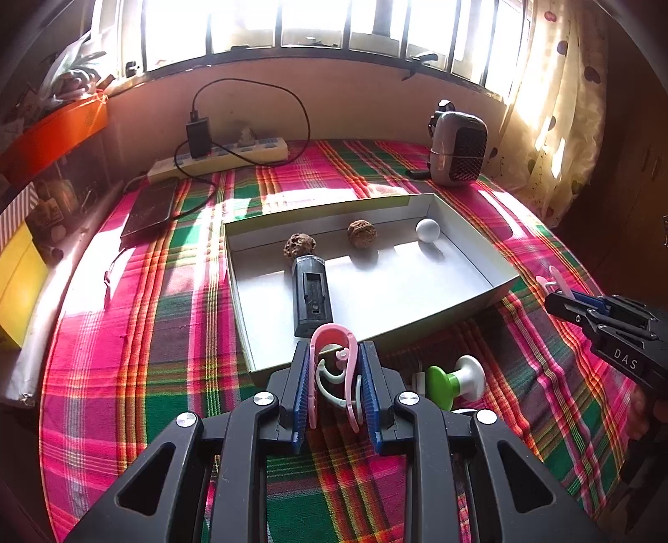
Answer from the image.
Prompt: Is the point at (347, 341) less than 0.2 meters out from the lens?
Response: yes

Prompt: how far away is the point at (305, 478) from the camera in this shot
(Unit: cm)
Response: Roughly 11.9 centimeters from the viewpoint.

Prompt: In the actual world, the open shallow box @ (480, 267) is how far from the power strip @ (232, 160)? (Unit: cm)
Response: Best guess: 39.9 centimeters.

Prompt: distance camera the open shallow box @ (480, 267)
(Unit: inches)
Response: 9.6 inches or so.

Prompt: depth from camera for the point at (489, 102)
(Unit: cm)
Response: The depth is 50.4 centimeters.

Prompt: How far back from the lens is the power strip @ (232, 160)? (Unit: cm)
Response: It's about 37.2 centimeters away.

